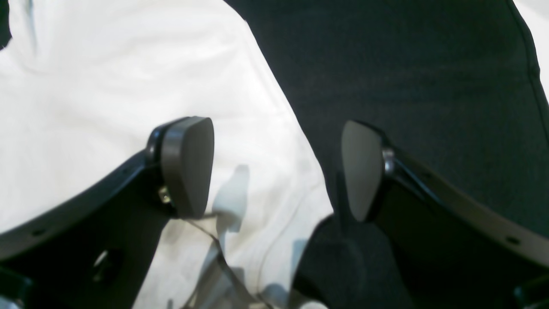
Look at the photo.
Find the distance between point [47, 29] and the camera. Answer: 207 millimeters
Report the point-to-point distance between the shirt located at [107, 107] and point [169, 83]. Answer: 53 millimeters
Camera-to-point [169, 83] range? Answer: 194 millimeters
